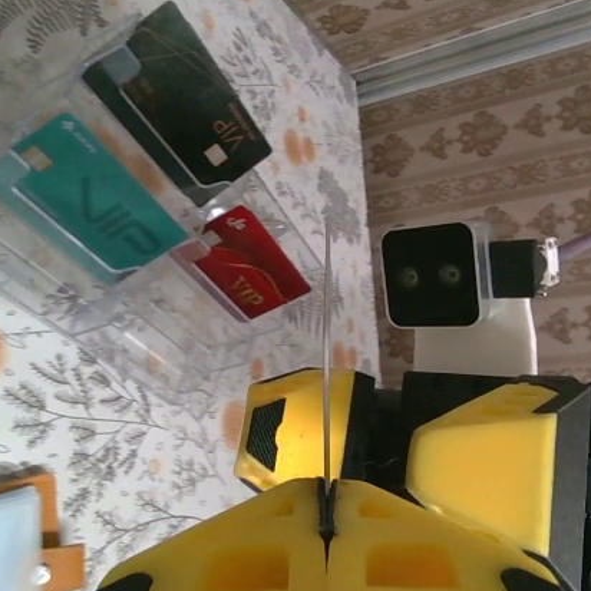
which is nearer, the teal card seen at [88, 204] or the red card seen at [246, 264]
The teal card
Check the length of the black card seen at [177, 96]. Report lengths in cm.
9.0cm
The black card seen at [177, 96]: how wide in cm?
5.4cm
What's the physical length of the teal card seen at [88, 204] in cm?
8.8cm
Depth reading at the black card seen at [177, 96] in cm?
27.3cm
